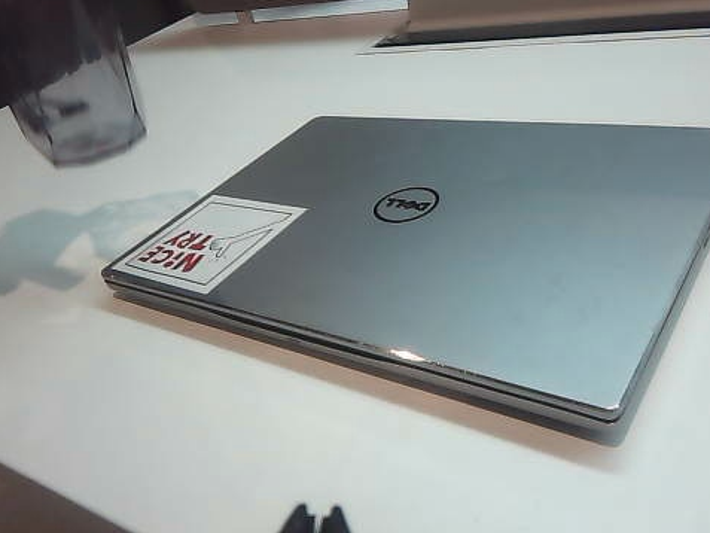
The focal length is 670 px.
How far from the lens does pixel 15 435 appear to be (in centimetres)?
35.0

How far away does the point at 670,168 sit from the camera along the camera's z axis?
362 mm

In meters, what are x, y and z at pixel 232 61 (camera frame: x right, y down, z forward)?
(-0.155, -0.261, 0.874)

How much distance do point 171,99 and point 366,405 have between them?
1.956 ft

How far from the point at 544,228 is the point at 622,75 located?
25.8cm

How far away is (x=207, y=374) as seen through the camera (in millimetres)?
350

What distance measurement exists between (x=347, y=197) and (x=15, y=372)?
0.718 feet

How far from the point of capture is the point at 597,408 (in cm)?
24.5

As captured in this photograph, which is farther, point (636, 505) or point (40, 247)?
point (40, 247)

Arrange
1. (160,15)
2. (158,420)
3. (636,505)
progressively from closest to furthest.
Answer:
(636,505)
(158,420)
(160,15)

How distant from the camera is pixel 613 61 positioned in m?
0.56

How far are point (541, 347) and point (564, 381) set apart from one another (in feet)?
0.07

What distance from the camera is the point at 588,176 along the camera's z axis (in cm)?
37.8

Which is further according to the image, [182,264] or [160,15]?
[160,15]

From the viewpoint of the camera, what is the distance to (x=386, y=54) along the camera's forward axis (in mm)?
744

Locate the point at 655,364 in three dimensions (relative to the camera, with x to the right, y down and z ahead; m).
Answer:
(0.126, 0.041, 0.279)

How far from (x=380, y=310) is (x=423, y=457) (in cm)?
8.0

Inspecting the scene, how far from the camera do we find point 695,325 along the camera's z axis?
0.957 feet

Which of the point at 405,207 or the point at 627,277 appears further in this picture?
the point at 405,207

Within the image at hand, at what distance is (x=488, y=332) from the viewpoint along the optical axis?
29.2 centimetres

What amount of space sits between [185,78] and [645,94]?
1.890 ft

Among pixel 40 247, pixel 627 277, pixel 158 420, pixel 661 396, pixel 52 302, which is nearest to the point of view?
pixel 661 396

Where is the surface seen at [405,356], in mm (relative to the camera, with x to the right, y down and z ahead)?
(22, 40, 295)
